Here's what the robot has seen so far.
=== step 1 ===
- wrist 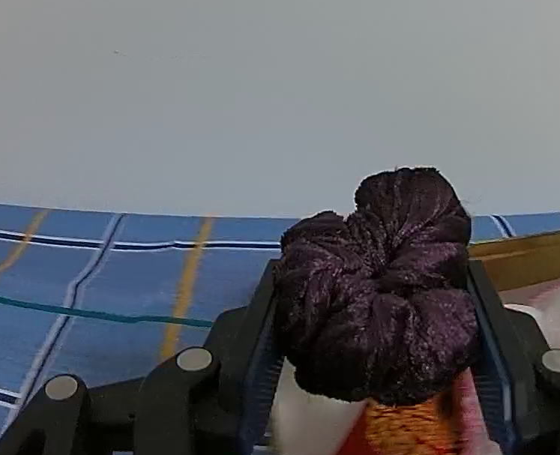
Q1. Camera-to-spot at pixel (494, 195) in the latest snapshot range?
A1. Approximately 33.5 centimetres

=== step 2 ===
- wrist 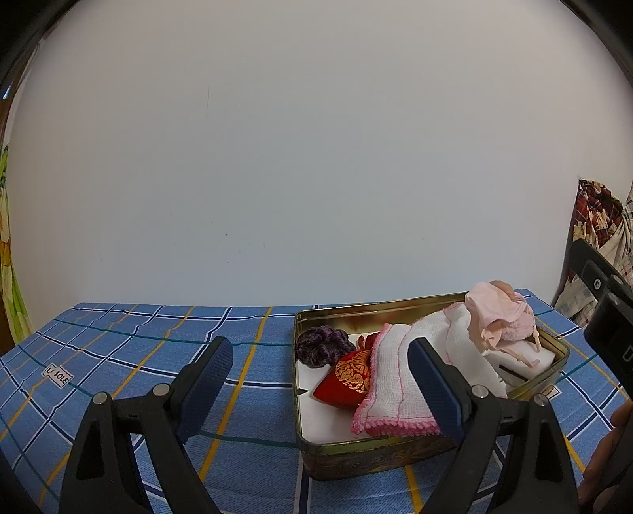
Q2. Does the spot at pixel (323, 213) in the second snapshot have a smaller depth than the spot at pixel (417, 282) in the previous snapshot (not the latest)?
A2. No

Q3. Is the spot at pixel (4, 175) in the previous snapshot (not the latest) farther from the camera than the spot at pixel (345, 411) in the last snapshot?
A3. Yes

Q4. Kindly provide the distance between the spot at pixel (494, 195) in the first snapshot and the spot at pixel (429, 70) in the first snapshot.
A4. Approximately 12.0 centimetres

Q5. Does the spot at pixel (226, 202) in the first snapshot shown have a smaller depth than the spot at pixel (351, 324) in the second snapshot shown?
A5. No

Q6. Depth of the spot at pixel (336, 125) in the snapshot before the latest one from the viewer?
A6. Approximately 30.5 centimetres

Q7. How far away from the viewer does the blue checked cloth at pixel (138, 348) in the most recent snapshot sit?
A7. Approximately 27.7 centimetres

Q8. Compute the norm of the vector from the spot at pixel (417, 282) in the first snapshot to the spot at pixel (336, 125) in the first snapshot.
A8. Approximately 22.1 centimetres

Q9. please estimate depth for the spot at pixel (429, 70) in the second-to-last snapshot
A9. Approximately 28.0 centimetres

